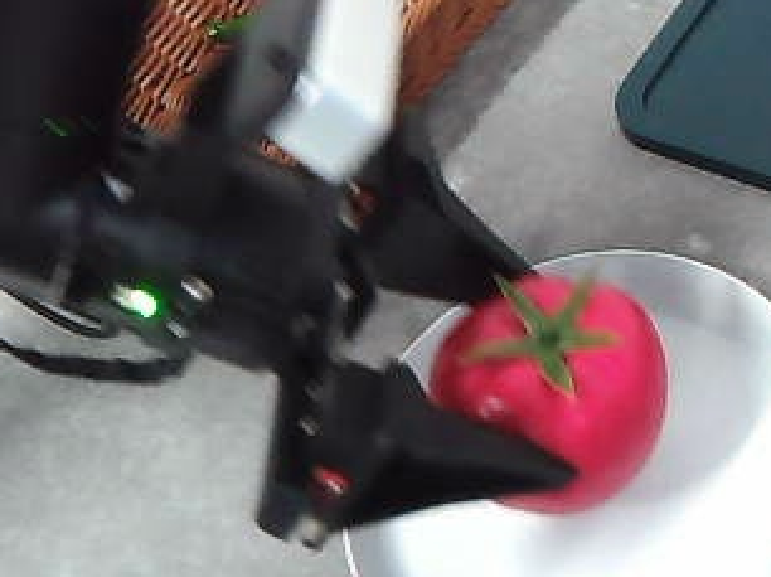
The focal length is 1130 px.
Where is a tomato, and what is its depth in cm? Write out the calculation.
Location: (555, 364)
Edges: (499, 299), (628, 482)
Size in the image = sqrt((628 - 499)^2 + (482 - 299)^2) = 224 px
Real size ≈ 7.3 cm
Distance from the camera = focal length * real size / size in the image = 1130 * 7.3 / 224 = 36.8 cm
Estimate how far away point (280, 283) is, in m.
0.30
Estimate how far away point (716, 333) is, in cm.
43.6
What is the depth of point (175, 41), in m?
0.60
